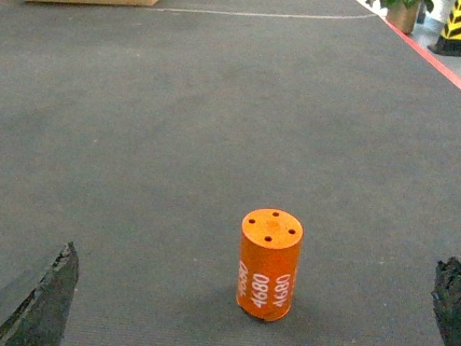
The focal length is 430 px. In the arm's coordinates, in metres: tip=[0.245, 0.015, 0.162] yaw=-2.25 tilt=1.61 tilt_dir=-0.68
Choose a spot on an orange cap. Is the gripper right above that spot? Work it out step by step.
Orange cap: pixel (268, 263)
Spot straight below the gripper: below the image
Error right in the image ≈ 0.039 m
Error up in the image ≈ 0.157 m
Image right, in the arm's axes = (cos(yaw), sin(yaw)) = (cos(-2.25), sin(-2.25)) = (-0.628, -0.778)
Image up, in the arm's axes = (-sin(yaw), cos(yaw)) = (0.778, -0.628)
Move = error right * image right + error up * image up = 0.039 * (-0.628, -0.778) + 0.157 * (0.778, -0.628) = (0.098, -0.129) m
Goal = tip + move = (0.245, 0.015) + (0.098, -0.129) = (0.343, -0.114) m
Length of the move = sqrt(0.098^2 + (-0.129)^2) = 0.162 m
Lined up (within 0.02 m)? 0.162 >= 0.02, so no
